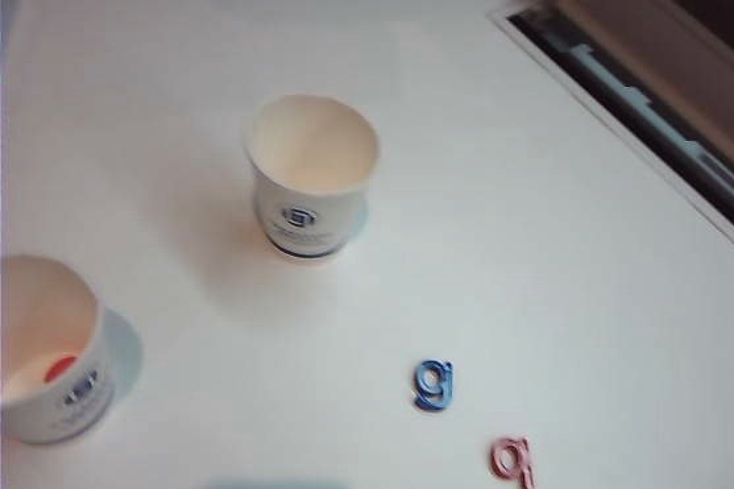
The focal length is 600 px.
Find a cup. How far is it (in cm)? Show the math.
Position in the image: (311, 148)
Endpoints: (312, 95), (312, 257)
Span in the image = 257 - 95 = 162 px
Physical span ~ 9.3 cm
Distance from the camera = focal length * physical span / span in the image = 600 * 9.3 / 162 = 34.4 cm
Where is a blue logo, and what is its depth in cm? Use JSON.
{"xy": [297, 216], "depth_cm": 33.0}
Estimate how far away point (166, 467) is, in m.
0.310
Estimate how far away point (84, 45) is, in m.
0.430
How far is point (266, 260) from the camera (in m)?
0.380
